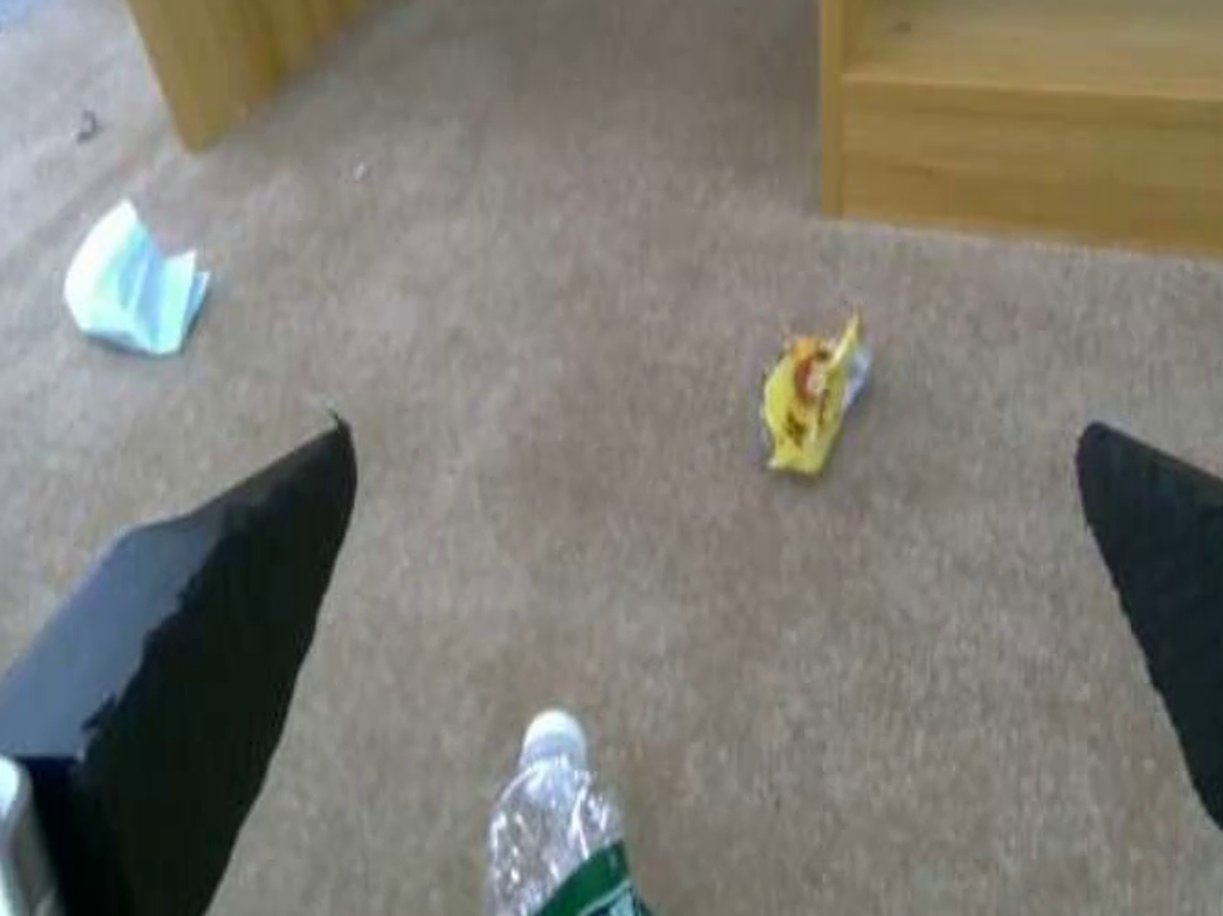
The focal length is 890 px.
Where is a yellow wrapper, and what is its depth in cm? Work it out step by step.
Pixel: (810, 399)
Edges: (773, 469), (836, 334)
Apparent span = √((836 - 773)² + (469 - 334)²) = 149 px
True span ≈ 8.9 cm
Distance = focal length · true span / apparent span = 890 · 8.9 / 149 = 53.2 cm
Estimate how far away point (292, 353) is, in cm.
70.0
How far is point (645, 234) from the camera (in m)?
0.721
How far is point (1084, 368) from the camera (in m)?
0.556
